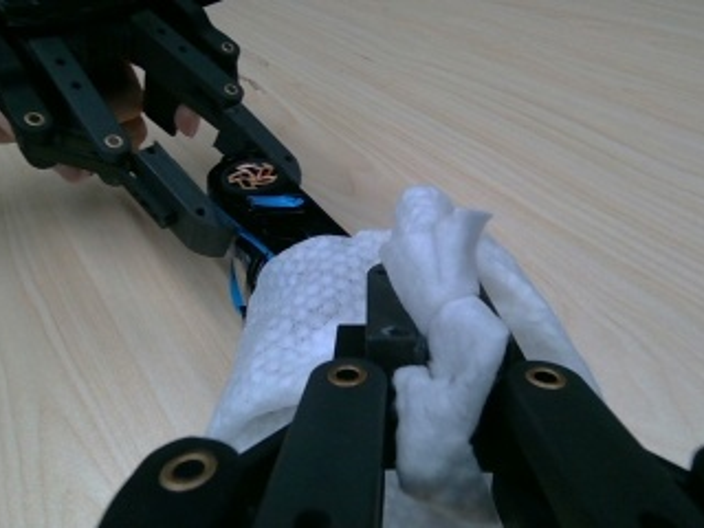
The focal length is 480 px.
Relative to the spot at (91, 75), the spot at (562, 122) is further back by 7.8 cm.
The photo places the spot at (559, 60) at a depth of 32.8 cm.
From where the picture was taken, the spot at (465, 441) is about 6.8 cm away.
